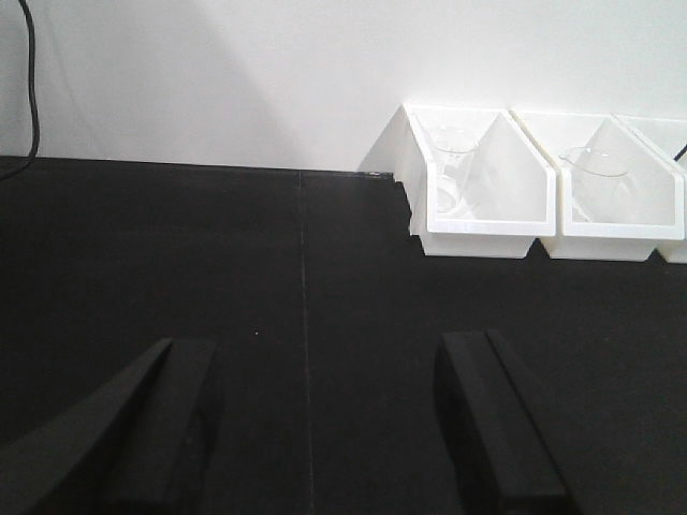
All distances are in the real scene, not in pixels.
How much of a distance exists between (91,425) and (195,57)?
67.4 centimetres

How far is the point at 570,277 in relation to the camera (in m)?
0.641

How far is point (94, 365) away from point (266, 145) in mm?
399

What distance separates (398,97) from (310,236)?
24.1 centimetres

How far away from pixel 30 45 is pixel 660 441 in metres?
0.779

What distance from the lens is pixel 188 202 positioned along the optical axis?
70.2cm

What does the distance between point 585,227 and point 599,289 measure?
7.5 cm

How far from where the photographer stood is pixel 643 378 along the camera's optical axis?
1.727 ft

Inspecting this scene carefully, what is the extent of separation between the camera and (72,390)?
1.504 feet

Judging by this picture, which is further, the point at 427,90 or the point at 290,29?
the point at 427,90

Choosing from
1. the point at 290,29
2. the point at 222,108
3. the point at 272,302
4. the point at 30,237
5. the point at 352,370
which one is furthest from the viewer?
the point at 222,108

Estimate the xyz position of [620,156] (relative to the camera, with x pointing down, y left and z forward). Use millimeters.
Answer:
(-106, -394, 728)

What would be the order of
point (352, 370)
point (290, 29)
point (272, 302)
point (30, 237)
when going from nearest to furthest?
point (352, 370), point (272, 302), point (30, 237), point (290, 29)

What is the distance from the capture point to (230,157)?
0.778m

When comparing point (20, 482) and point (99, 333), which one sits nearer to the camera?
point (20, 482)

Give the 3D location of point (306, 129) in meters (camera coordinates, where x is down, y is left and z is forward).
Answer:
(-0.150, 0.036, 0.760)

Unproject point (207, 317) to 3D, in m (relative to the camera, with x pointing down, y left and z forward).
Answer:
(0.085, 0.126, 0.540)

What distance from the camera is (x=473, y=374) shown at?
9.8cm

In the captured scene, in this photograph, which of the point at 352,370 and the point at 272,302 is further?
the point at 272,302

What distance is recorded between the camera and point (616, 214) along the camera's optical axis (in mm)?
712

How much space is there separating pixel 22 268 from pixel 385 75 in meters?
0.500

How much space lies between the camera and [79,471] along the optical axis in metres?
0.069

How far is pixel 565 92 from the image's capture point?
756mm
